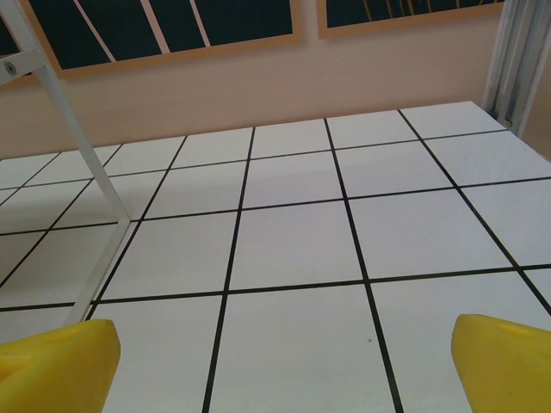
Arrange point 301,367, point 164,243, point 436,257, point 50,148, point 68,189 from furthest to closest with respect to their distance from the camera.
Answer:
point 50,148
point 68,189
point 164,243
point 436,257
point 301,367

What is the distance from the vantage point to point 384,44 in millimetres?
428

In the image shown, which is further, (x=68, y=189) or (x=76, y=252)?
(x=68, y=189)

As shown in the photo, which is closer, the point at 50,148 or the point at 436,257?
the point at 436,257

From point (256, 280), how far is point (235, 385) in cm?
7.8

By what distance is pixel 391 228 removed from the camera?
0.276m

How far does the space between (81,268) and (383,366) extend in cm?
25.1

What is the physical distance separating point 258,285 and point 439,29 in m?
0.391

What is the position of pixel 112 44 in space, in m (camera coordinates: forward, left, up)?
(0.431, 0.208, 0.212)

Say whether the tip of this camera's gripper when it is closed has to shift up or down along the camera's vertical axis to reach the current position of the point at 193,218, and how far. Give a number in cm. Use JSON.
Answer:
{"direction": "up", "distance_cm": 2.7}

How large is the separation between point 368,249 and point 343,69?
0.286 metres

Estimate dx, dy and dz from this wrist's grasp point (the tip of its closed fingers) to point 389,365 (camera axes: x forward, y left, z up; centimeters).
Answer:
(9.4, -6.1, -5.1)

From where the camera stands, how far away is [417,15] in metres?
0.409

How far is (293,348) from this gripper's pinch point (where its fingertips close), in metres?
0.121

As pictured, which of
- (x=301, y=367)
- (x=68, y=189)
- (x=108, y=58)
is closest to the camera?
(x=301, y=367)

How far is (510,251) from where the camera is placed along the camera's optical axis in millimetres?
239

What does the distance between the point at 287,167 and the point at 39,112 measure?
0.378 metres

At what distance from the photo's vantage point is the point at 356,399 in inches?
6.88

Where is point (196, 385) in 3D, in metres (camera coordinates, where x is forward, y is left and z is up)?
(0.193, 0.045, -0.100)

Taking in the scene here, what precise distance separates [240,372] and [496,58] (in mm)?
481

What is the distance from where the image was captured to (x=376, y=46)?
42.9cm

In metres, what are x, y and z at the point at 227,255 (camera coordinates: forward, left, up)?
(0.277, 0.039, -0.037)

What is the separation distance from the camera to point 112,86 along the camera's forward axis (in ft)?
1.514

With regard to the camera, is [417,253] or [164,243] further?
[164,243]

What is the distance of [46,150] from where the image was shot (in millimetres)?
515

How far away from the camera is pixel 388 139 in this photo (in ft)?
1.304

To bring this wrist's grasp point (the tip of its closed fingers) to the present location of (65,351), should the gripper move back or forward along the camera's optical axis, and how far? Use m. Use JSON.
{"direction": "back", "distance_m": 0.020}
